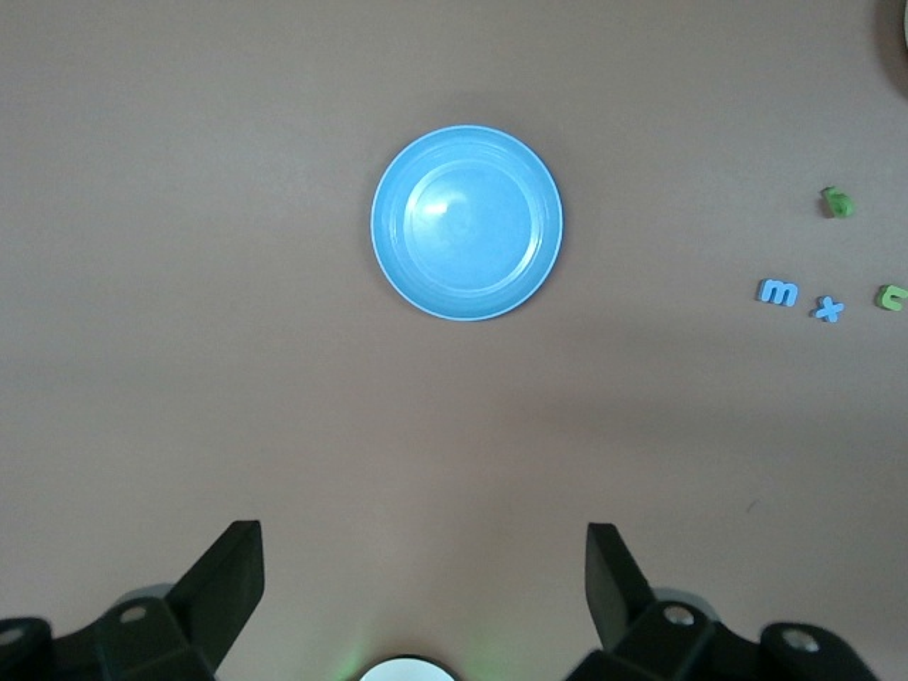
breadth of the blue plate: 0.202m.
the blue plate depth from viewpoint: 0.588m.
